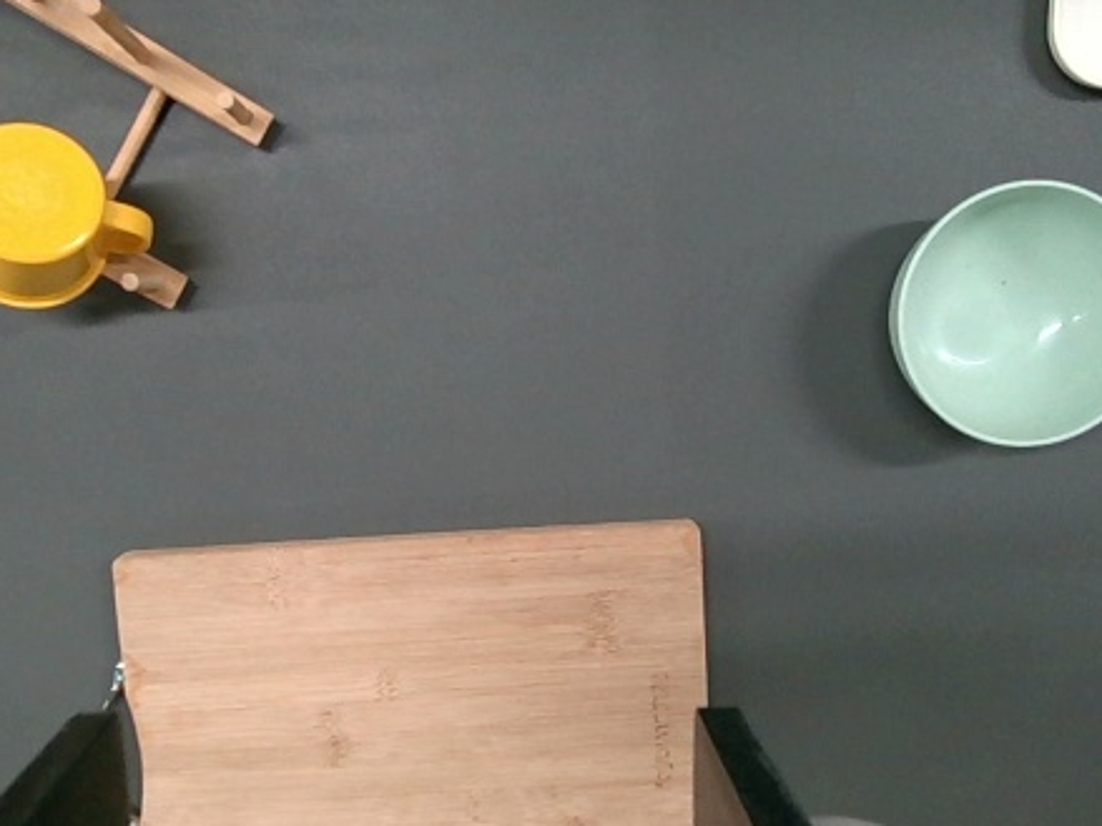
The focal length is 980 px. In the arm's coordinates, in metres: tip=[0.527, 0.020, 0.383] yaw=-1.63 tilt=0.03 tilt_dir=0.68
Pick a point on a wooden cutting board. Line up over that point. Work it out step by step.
Wooden cutting board: pixel (407, 739)
Where the gripper would land: (470, 468)
Error right in the image ≈ -0.038 m
Error up in the image ≈ -0.153 m
Image right, in the arm's axes = (cos(yaw), sin(yaw)) = (cos(-1.63), sin(-1.63)) = (-0.059, -0.998)
Image up, in the arm's axes = (-sin(yaw), cos(yaw)) = (0.998, -0.059)
Move = error right * image right + error up * image up = -0.038 * (-0.059, -0.998) + (-0.153) * (0.998, -0.059) = (-0.150, 0.047) m
Target = tip + move = (0.527, 0.020) + (-0.150, 0.047) = (0.377, 0.067) m
Length of the move = sqrt((-0.150)^2 + 0.047^2) = 0.157 m
Lined up before the move (within 0.02 m)? 0.157 >= 0.02, so no
